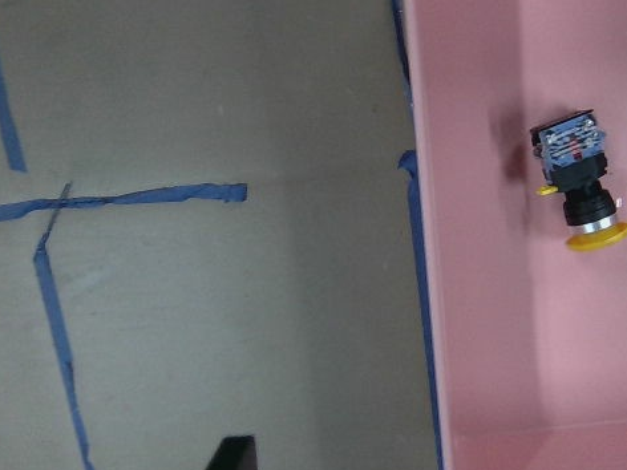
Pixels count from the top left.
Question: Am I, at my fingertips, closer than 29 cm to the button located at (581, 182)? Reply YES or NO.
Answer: YES.

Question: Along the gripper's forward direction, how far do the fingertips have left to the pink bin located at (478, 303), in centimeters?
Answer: 23.2

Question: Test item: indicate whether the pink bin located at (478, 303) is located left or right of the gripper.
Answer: right

